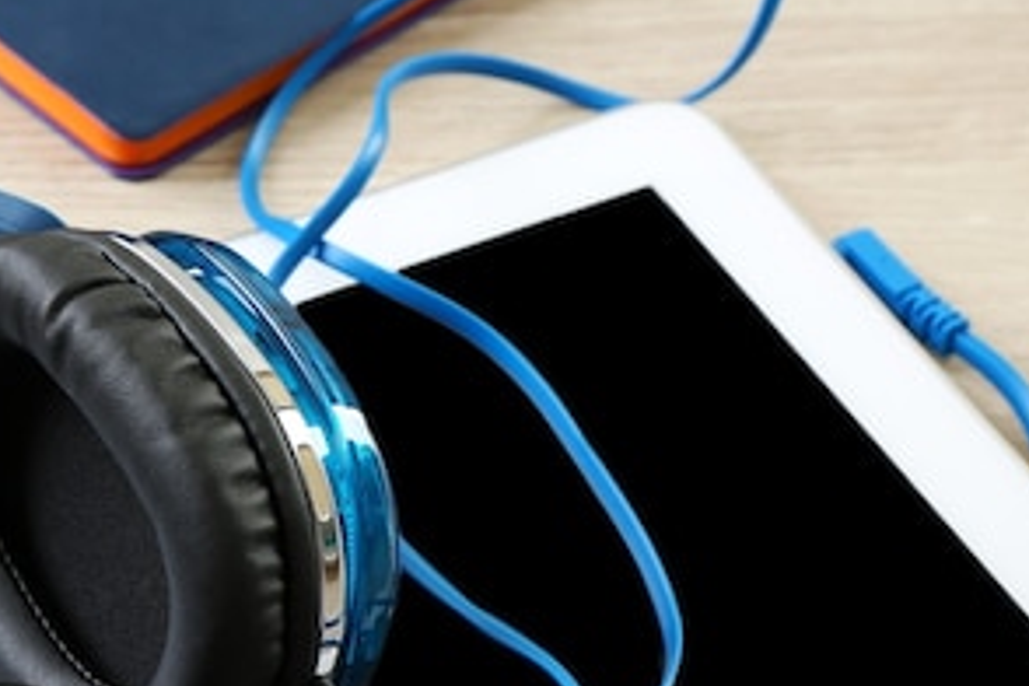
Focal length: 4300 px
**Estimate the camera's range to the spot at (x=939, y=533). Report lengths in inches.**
24.3 inches

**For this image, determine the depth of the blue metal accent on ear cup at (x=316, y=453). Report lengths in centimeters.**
53.7 centimeters

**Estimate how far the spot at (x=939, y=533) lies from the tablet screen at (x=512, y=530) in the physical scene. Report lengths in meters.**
0.061 meters

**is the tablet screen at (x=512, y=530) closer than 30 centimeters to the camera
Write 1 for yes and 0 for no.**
0

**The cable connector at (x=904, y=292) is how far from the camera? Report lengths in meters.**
0.652 meters

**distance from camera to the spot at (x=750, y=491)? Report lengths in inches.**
24.4 inches

